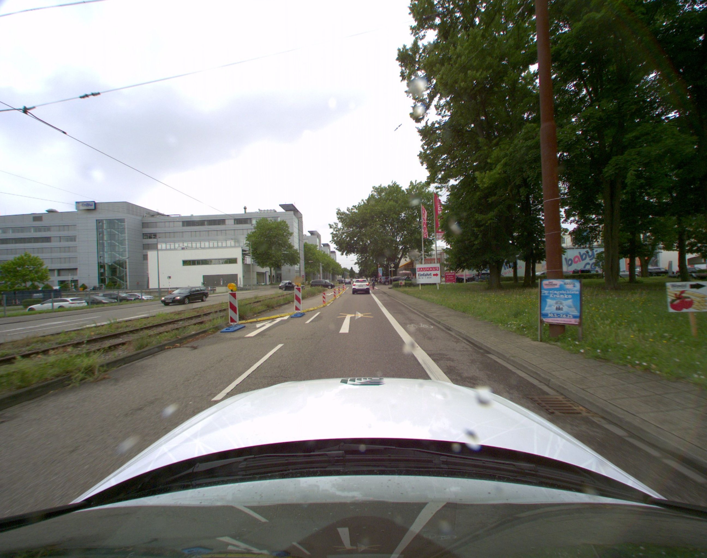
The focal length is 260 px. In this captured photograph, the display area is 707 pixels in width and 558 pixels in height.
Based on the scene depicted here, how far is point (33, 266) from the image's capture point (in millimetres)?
50192

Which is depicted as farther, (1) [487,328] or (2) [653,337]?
(1) [487,328]

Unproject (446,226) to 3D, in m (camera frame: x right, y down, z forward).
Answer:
(9.37, -5.35, 28.07)

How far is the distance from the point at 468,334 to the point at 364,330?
287 cm

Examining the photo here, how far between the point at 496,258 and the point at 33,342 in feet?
78.3

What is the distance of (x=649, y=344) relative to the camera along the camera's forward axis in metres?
4.33

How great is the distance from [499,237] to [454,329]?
16314 mm

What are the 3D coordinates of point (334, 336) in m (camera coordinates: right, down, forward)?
(-0.64, 1.57, 7.10)

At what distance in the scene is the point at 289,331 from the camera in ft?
26.5

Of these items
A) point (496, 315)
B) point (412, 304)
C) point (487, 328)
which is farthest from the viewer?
point (412, 304)

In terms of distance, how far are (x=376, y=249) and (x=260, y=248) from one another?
31.1 meters

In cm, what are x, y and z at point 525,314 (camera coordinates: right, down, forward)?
(420, 93, 664)

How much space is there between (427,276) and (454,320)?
1971cm

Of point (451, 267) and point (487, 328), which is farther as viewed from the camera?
point (451, 267)

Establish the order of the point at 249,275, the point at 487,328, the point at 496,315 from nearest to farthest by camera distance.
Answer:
1. the point at 487,328
2. the point at 496,315
3. the point at 249,275

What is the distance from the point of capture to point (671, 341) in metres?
4.46

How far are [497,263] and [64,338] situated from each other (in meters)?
25.4

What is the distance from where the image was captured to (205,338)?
7699 mm

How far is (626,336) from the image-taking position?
16.2ft

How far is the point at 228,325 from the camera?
8471mm

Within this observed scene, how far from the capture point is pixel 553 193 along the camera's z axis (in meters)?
5.31

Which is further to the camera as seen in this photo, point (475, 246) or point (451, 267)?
point (451, 267)

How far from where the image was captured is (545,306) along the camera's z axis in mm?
5361
